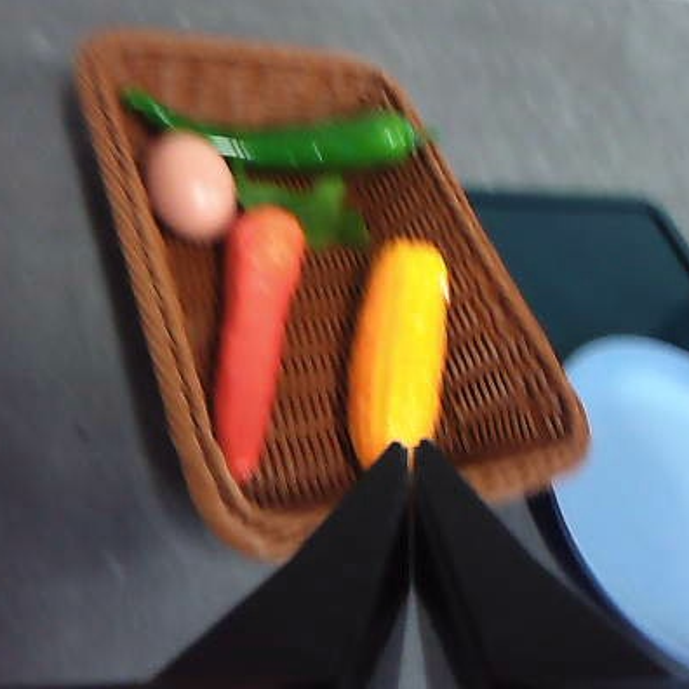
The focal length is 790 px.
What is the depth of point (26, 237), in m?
0.393
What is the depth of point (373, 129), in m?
0.461
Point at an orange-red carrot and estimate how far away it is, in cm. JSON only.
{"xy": [254, 327], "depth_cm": 36.6}
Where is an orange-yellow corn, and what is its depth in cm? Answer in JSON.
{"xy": [399, 350], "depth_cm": 37.8}
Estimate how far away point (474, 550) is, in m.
0.087
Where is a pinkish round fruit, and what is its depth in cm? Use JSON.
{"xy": [190, 185], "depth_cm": 39.3}
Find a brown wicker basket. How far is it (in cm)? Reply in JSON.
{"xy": [512, 374], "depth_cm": 41.0}
